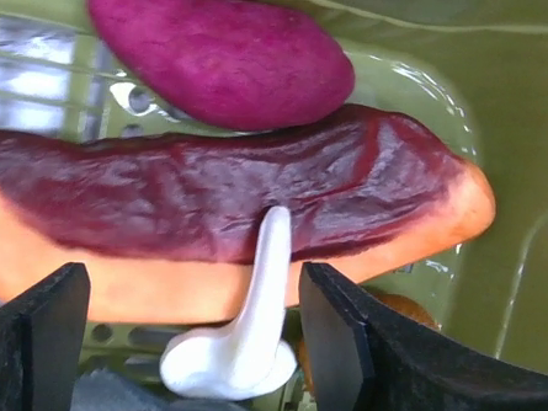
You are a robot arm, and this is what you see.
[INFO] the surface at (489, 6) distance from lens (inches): 7.7
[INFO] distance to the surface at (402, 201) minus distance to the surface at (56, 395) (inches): 5.3
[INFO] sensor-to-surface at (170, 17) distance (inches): 7.8
